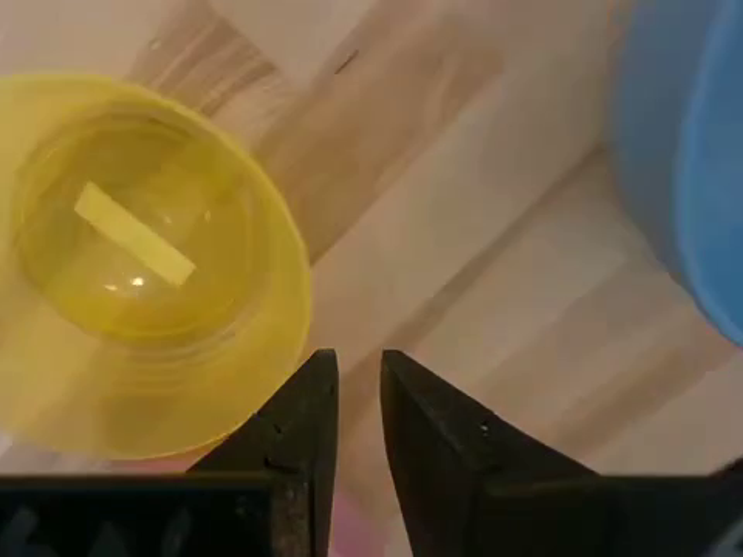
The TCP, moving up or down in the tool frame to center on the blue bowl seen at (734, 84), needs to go 6.1 cm up.
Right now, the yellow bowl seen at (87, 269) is 13.1 cm from the gripper tips.
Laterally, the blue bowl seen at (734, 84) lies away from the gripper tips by 13.0 cm to the right.
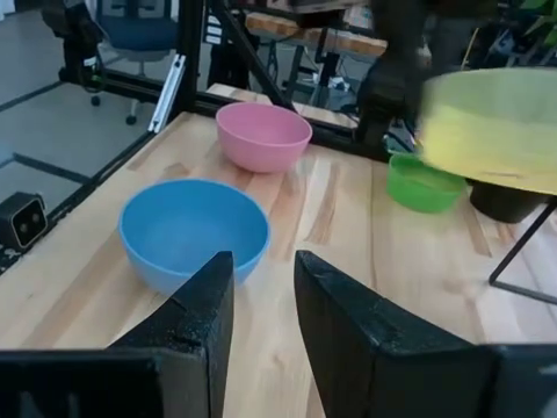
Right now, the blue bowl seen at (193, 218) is 34.4 cm from the gripper tips.
